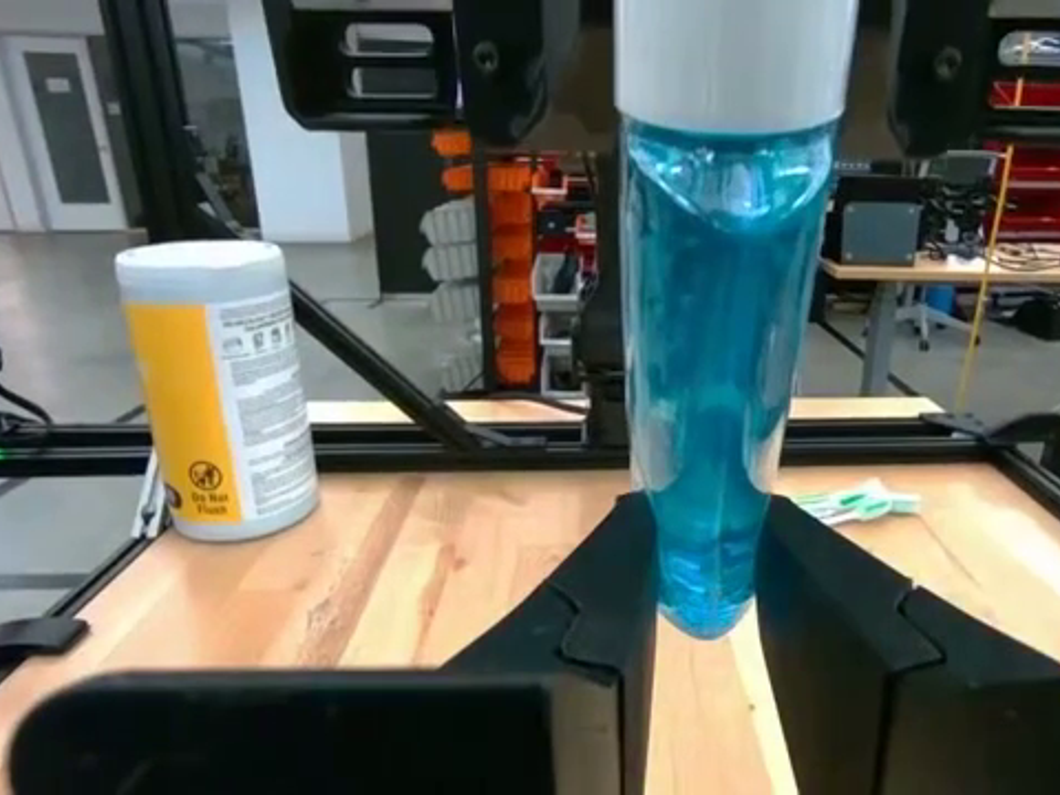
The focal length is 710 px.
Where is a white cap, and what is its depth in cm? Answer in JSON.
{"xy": [729, 65], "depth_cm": 6.6}
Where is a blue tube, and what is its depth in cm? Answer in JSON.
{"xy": [725, 191], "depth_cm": 7.1}
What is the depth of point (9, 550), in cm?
200.8
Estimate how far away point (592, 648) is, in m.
0.06
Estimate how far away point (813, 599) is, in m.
0.07
